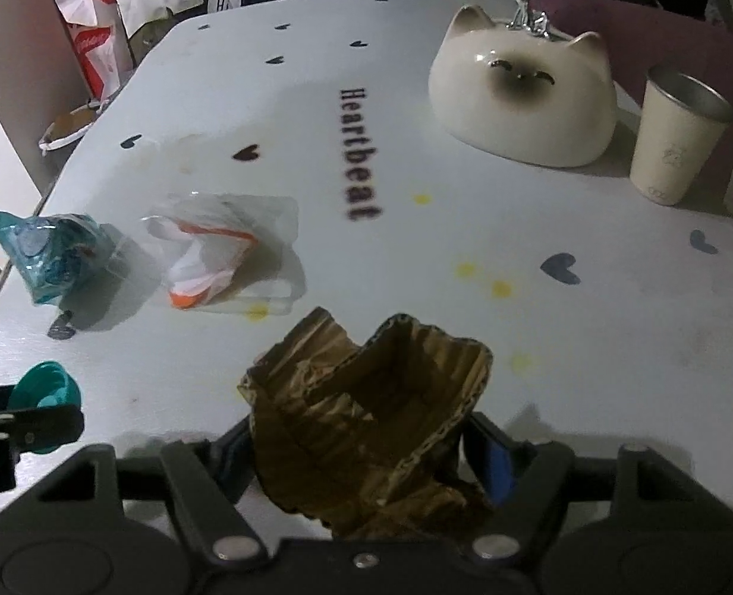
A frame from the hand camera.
From the viewpoint of this photo, the spot at <238, 108> is 17.7 inches away.
The spot at <332, 172> has a depth from the camera of 14.1 inches.
Of the spot at <383, 133> and the spot at <557, 494>, the one in front from the camera's view is the spot at <557, 494>.
Out of the spot at <191, 197> and the spot at <76, 100>, the one further from the camera is the spot at <76, 100>.
Measured from the camera, the spot at <461, 217> is 12.5 inches away.
A string stretched from the spot at <238, 108> to the spot at <76, 100> would measure 48.8 inches.
